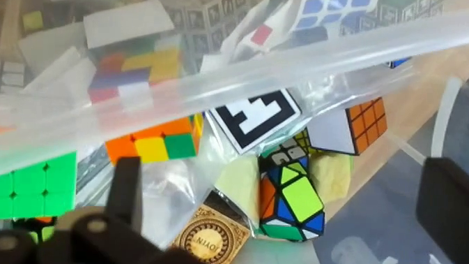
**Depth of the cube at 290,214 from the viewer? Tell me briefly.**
The depth is 48.3 cm.

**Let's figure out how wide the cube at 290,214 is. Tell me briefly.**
About 5.9 cm across.

